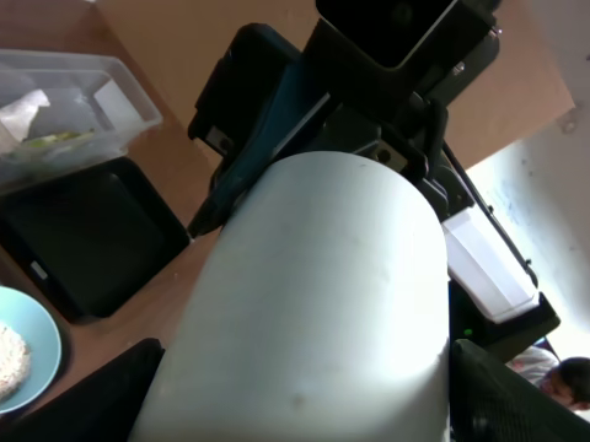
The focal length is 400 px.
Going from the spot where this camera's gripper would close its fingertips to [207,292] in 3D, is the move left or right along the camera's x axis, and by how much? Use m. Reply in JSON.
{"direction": "left", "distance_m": 0.019}

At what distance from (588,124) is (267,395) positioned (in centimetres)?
382.7

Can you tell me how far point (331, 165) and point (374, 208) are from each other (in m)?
0.019

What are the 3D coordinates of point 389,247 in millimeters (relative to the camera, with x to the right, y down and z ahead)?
(22, 6, 94)

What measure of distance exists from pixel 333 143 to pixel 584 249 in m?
3.948

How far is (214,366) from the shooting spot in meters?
0.069

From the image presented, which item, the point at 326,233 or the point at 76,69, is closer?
the point at 326,233

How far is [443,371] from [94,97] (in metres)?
0.798

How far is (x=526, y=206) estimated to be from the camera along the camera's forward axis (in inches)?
129.13

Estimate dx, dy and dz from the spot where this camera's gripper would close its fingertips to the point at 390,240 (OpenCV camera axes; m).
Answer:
(0.023, -0.029, 0.001)

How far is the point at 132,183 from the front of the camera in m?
0.702

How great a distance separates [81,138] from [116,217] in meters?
0.140

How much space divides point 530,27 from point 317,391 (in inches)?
38.30

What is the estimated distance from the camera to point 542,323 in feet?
1.291

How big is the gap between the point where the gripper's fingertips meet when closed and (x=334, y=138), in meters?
0.082

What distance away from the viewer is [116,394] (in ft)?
0.242

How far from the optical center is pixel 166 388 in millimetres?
73

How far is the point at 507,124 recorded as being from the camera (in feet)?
2.814

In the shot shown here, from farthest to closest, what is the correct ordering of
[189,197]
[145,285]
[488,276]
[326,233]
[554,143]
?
[554,143] > [189,197] > [145,285] > [488,276] > [326,233]

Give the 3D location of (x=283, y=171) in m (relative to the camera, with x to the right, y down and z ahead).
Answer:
(-0.003, -0.014, 0.114)

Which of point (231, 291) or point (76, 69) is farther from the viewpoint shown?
point (76, 69)

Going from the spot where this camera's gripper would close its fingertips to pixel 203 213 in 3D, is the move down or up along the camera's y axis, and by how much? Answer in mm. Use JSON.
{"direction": "up", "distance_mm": 36}

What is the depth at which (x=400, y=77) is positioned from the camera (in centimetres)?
15.1

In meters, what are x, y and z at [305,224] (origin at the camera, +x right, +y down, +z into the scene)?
(0.002, 0.001, 0.095)

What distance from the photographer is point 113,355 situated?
51.8 cm

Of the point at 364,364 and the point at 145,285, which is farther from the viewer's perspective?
the point at 145,285

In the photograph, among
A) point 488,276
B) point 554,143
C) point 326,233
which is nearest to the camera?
point 326,233
